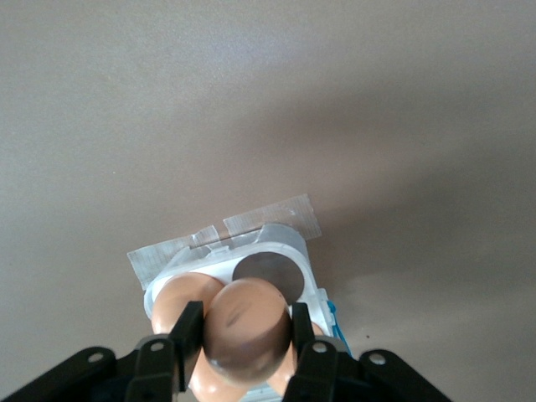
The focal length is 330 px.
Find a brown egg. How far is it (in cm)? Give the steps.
Position in the image: (194, 286)
Opposite edges: (152, 313), (218, 281)
Span in the image = √((218 - 152)² + (313 - 281)²) = 73 px
Actual span ≈ 4.0 cm
Distance = focal length · actual span / span in the image = 330 · 4.0 / 73 = 18.1 cm
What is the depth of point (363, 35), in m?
0.171
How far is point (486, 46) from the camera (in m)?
0.168
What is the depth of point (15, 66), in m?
0.191
